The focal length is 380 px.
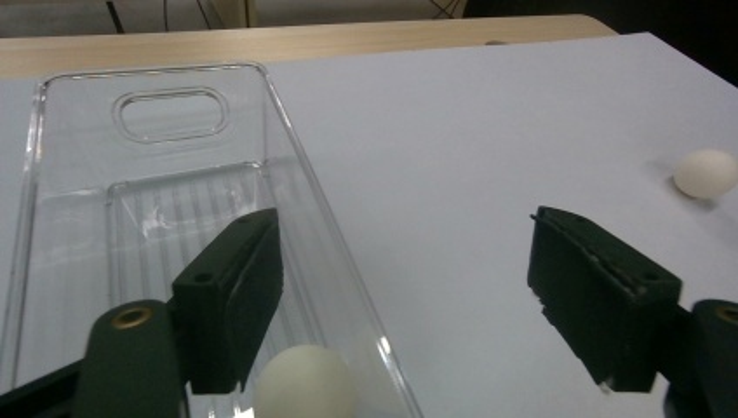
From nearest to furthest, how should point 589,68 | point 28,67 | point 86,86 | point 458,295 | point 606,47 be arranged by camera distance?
point 86,86
point 458,295
point 28,67
point 589,68
point 606,47

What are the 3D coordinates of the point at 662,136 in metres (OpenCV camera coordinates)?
(0.289, -0.072, 0.369)

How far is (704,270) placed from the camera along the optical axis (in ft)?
0.870

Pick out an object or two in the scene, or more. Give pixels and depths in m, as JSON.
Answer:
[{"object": "loose ball", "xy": [705, 173], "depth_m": 0.292}, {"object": "bin", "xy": [314, 269], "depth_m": 0.215}]

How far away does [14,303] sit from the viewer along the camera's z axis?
0.367ft

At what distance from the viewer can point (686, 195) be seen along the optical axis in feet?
1.036

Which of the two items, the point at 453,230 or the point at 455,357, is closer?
the point at 455,357

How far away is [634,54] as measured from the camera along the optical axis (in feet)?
1.578

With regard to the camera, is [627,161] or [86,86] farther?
[627,161]

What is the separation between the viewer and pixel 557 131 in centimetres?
34.4

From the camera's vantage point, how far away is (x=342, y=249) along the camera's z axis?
22.6 centimetres

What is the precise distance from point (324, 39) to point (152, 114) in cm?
25.8

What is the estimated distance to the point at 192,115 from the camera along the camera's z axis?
0.219 m

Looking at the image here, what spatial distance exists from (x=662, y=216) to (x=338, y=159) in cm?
25.7

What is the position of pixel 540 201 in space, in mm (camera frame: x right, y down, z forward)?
(128, -6, 282)

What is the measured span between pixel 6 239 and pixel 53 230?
21 mm

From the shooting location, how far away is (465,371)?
0.193 metres

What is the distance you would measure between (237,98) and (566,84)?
348 millimetres
